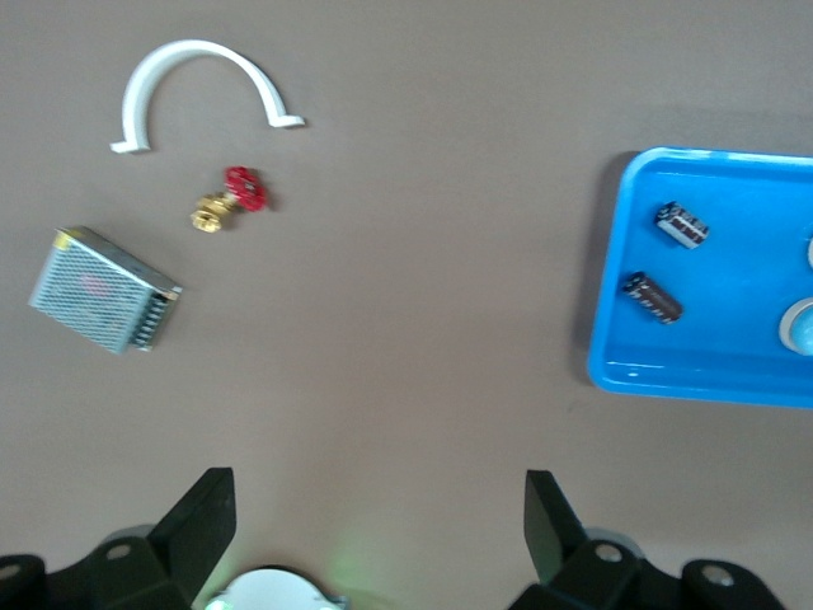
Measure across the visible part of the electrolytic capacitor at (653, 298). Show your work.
Real size: about 6.8 cm
Endpoints: (629, 278), (678, 318)
Apparent size = sqrt((678 - 629)^2 + (318 - 278)^2) = 63 px
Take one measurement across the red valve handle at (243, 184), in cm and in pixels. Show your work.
Real size: about 4.9 cm
Endpoints: (230, 167), (261, 207)
Apparent size = sqrt((261 - 230)^2 + (207 - 167)^2) = 51 px
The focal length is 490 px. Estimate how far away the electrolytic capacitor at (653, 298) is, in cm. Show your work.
Depth = focal length * real size / apparent size = 490 * 6.8 / 63 = 52.9 cm
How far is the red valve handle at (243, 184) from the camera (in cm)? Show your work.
Depth = focal length * real size / apparent size = 490 * 4.9 / 51 = 47.1 cm
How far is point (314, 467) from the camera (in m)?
0.63
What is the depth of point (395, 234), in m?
0.55
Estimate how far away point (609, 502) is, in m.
0.63
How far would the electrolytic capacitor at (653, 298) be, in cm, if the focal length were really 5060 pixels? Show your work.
Depth = focal length * real size / apparent size = 5060 * 6.8 / 63 = 546.2 cm
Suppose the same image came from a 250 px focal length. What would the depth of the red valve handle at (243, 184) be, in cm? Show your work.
Depth = focal length * real size / apparent size = 250 * 4.9 / 51 = 24.0 cm
